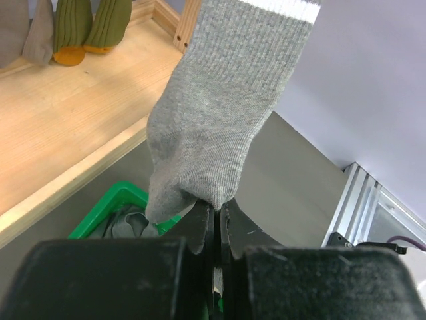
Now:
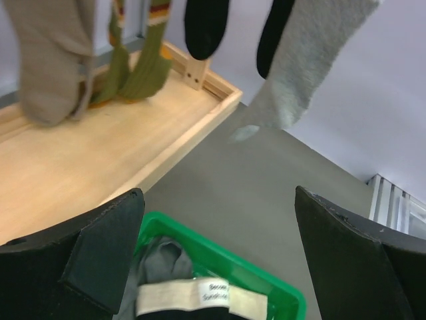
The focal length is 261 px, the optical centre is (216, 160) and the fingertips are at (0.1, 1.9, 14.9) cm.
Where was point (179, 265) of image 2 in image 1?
[146, 233]
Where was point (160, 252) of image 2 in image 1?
[127, 221]
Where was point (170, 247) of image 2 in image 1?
[138, 216]
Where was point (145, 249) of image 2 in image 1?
[113, 216]
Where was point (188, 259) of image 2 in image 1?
[155, 229]
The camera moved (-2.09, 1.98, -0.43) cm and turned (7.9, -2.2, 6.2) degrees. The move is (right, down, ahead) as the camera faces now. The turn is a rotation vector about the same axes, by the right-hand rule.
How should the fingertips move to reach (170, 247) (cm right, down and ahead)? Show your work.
Match in image 1: (138, 216)
Lens distortion: small
With the camera's turn undone = (138, 216) rotated by (-7.9, 2.2, -6.2) degrees = (154, 262)
Parallax in x = 154 - 170 = -16 px
Pixels from centre = 154 - 216 = -62 px
Depth = (focal length * move right - pixels from centre * move ahead) / parallax = (261 * (-2.09) - (-62) * (-0.43)) / (-16) = (-545.49 - 26.66) / (-16) = -572.15 / (-16) = 35.8 cm
Right of the camera = (x - centre x) * depth / focal length = (170 - 216) * 35.8 / 261 = -6.3 cm
Down from the camera = (y - centre y) * depth / focal length = (247 - 160) * 35.8 / 261 = 11.9 cm
Offset = (right, down, depth) - fingertips = (-6.3, 11.9, 35.8) - (0.1, 1.9, 14.9) = (-6.4, 10.0, 20.9) cm
If I closed now, would that point be between the fingertips? no
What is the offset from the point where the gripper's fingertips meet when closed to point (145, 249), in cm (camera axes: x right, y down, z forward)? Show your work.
Match in image 1: (113, 216)
Lens distortion: small
With the camera's turn undone = (113, 216) rotated by (-7.9, 2.2, -6.2) degrees = (129, 265)
Parallax in x = 129 - 145 = -16 px
Pixels from centre = 129 - 216 = -87 px
Depth = (focal length * move right - pixels from centre * move ahead) / parallax = (261 * (-2.09) - (-87) * (-0.43)) / (-16) = (-545.49 - 37.41) / (-16) = -582.9 / (-16) = 36.4 cm
Right of the camera = (x - centre x) * depth / focal length = (145 - 216) * 36.4 / 261 = -9.9 cm
Down from the camera = (y - centre y) * depth / focal length = (249 - 160) * 36.4 / 261 = 12.4 cm
Offset = (right, down, depth) - fingertips = (-9.9, 12.4, 36.4) - (0.1, 1.9, 14.9) = (-10.0, 10.5, 21.5) cm
If I closed now, would that point be between the fingertips? no
